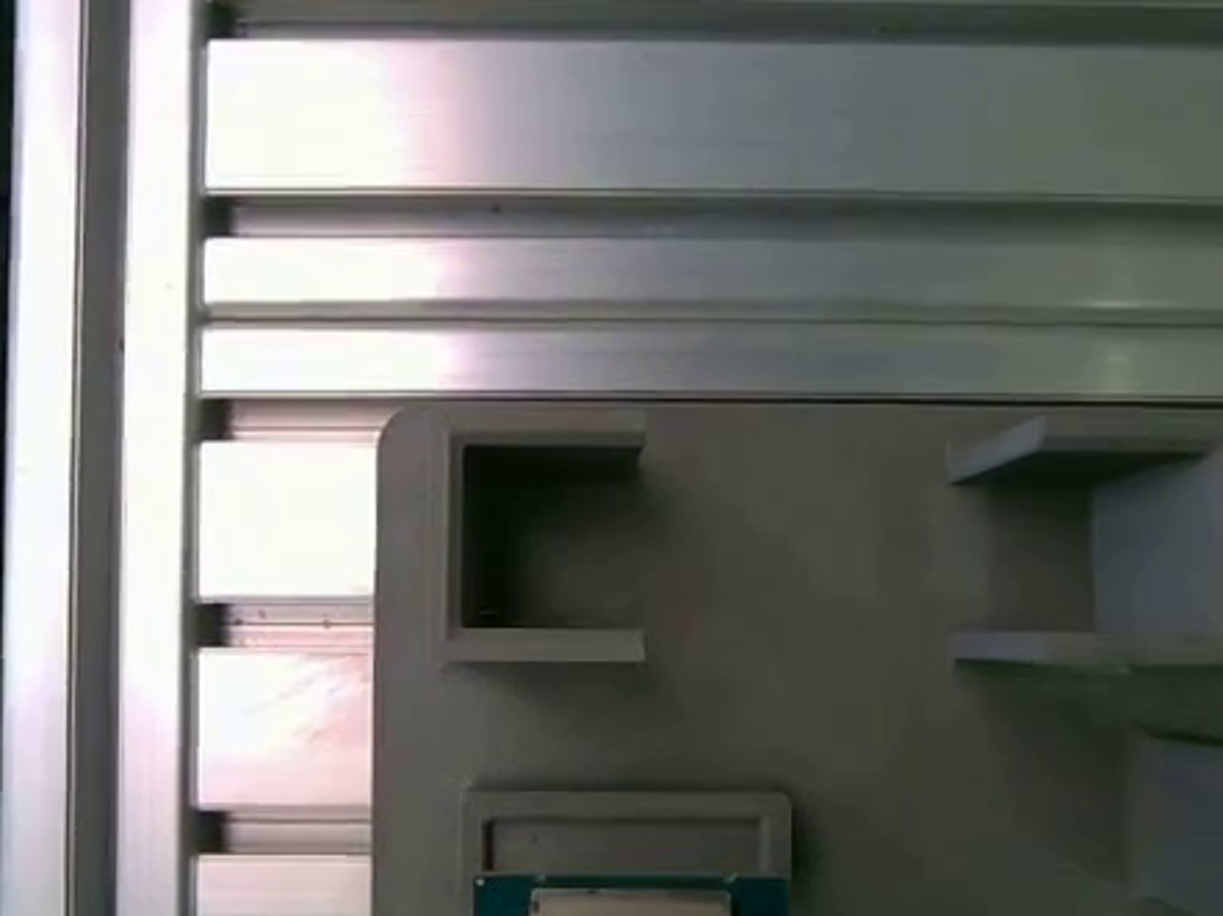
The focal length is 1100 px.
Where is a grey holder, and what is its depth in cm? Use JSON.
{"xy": [1116, 568], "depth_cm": 19.7}
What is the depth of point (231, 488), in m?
0.212
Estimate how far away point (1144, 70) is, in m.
0.216
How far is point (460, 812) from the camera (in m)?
0.203
